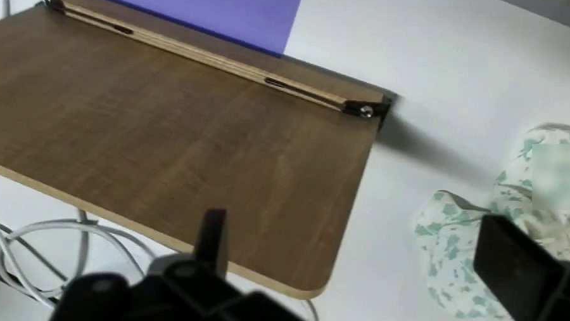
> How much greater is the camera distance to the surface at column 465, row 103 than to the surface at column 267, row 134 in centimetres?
7.4 cm
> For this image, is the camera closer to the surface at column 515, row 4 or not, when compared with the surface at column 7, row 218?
Yes
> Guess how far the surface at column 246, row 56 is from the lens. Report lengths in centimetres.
49.7 cm
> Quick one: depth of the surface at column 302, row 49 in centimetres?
50.6 cm
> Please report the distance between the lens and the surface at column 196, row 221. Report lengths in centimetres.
31.2 cm
